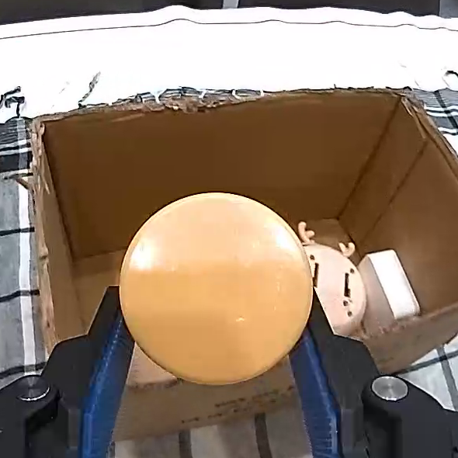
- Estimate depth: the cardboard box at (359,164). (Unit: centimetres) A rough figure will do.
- Approximately 34 cm.
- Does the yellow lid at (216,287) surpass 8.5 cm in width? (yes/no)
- No.
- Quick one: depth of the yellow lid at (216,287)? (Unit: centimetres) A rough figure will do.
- Approximately 9 cm.
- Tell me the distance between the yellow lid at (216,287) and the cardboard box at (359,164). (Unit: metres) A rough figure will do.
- Approximately 0.28 m.
